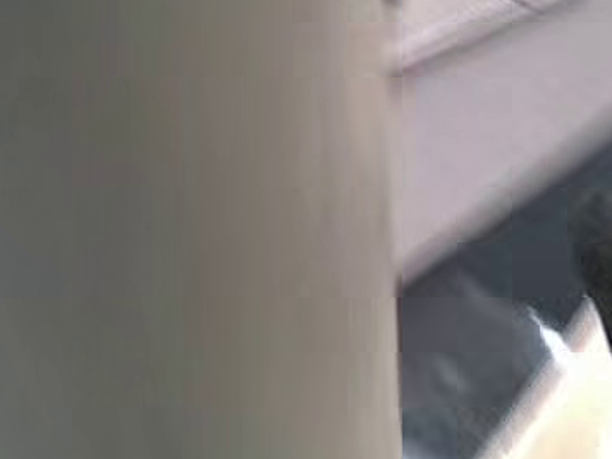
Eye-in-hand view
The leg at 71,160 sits sixty-four millimetres from the camera.
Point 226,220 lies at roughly seventy-two millimetres from the camera.
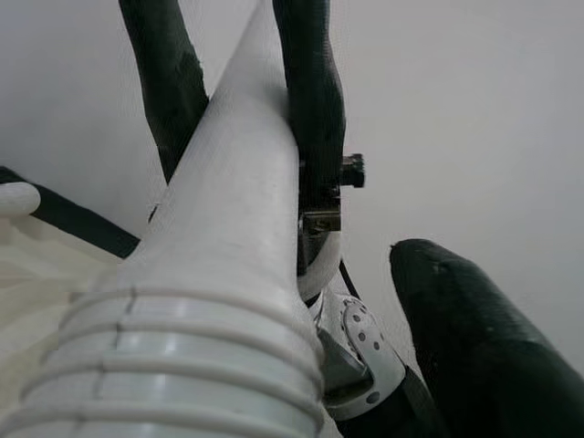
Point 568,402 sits sixty-one millimetres from the camera.
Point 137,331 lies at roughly sixty-one millimetres from the camera.
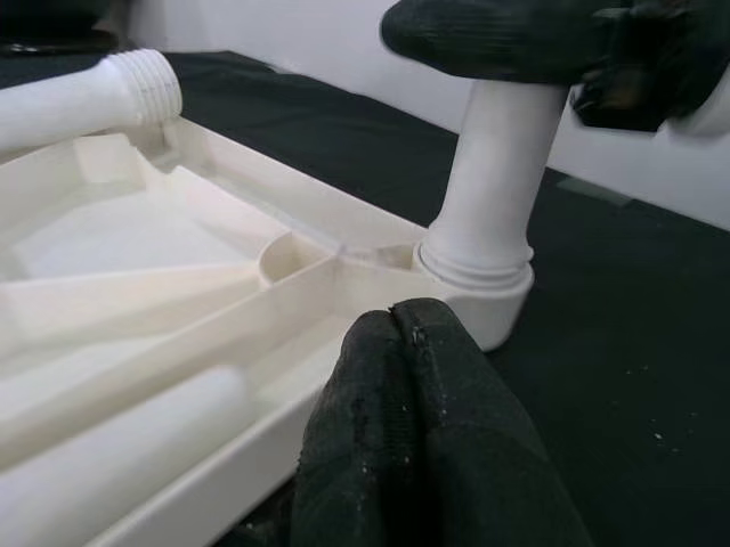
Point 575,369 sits two hundred eighteen millimetres from the camera.
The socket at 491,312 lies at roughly two hundred millimetres from the camera.
